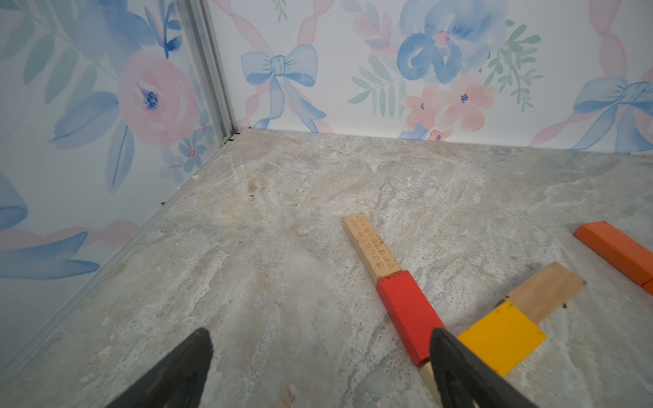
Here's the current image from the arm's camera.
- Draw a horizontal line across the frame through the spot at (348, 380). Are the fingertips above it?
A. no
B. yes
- B.
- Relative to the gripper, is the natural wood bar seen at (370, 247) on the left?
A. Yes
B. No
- B.
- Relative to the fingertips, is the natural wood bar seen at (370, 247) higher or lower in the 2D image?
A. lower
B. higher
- B.
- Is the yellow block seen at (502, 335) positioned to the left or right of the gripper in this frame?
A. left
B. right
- B.
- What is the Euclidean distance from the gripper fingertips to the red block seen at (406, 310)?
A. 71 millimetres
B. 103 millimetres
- B.
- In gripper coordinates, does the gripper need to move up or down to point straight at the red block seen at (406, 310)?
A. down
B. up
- A.
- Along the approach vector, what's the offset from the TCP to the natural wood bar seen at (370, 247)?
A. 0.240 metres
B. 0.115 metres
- B.
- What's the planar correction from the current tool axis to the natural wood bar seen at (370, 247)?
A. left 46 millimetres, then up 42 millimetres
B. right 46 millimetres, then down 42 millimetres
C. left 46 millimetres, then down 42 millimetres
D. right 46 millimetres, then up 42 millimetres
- B.
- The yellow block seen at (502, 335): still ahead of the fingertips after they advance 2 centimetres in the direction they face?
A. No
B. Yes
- B.
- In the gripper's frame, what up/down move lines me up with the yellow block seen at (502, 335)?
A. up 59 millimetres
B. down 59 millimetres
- B.
